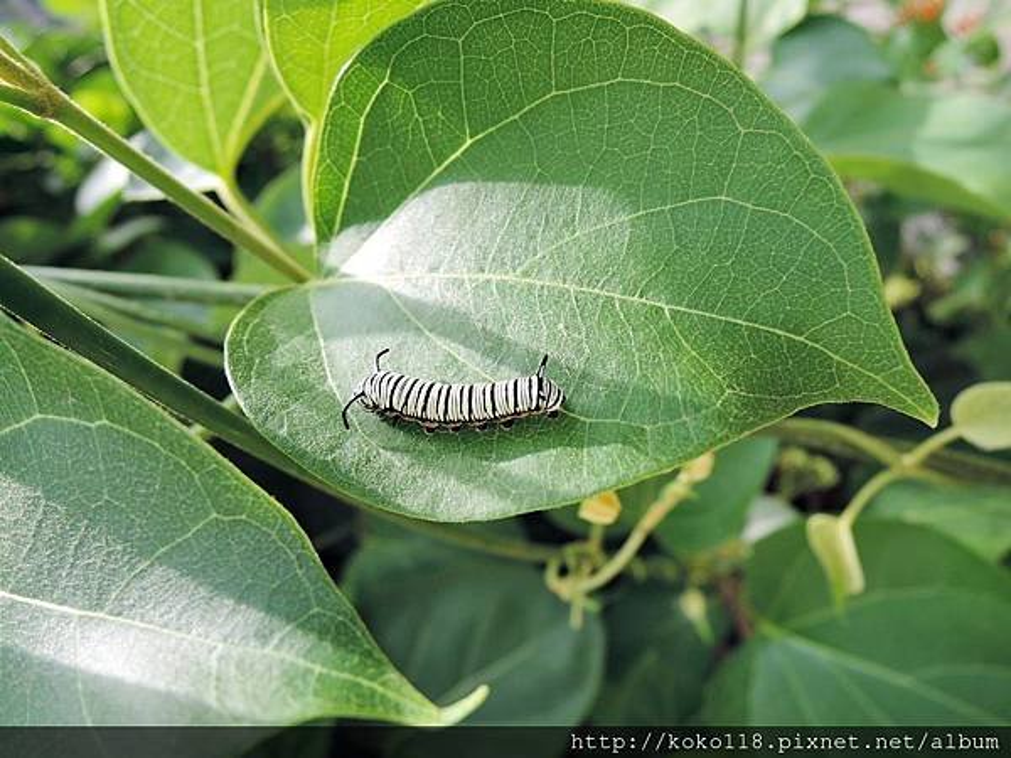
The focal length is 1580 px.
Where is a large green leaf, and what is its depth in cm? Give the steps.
Location: (477, 630)
Opposite edges: (353, 563), (595, 694)
Apparent size = sqrt((595 - 353)^2 + (694 - 563)^2) = 275 px
True size ≈ 5.5 cm
Depth = focal length * true size / apparent size = 1580 * 5.5 / 275 = 31.6 cm
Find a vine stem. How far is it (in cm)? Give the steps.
Location: (176, 187)
Opposite edges: (58, 106), (307, 278)
Apparent size = sqrt((307 - 58)^2 + (278 - 106)^2) = 303 px
True size ≈ 3.3 cm
Depth = focal length * true size / apparent size = 1580 * 3.3 / 303 = 17.2 cm
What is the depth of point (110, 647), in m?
0.143
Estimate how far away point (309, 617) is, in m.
0.141
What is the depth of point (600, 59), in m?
0.157
